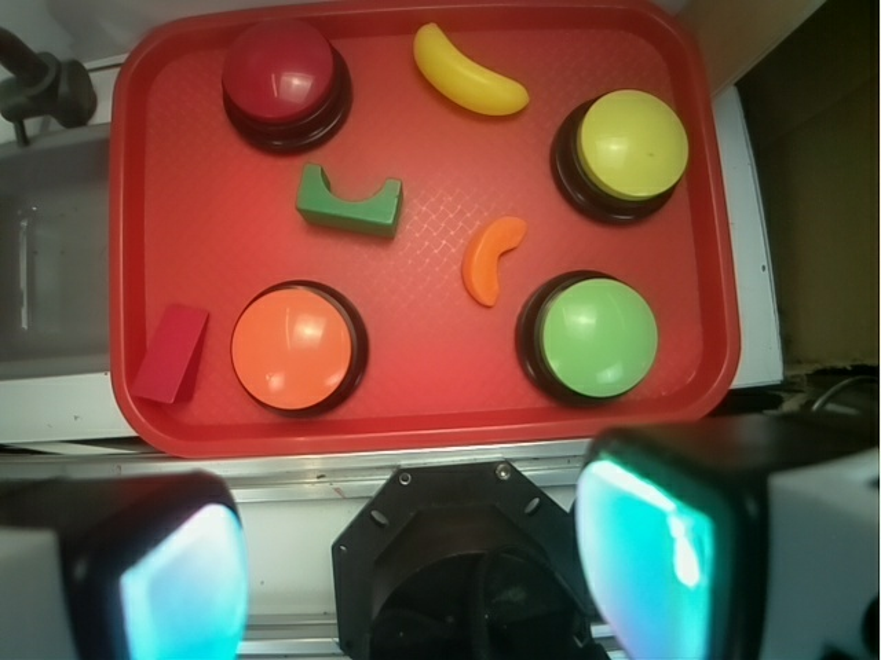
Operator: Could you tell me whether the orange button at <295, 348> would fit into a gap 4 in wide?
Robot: yes
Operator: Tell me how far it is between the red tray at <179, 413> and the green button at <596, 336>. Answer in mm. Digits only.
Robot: 266
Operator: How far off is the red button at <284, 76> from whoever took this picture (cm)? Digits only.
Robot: 27.1
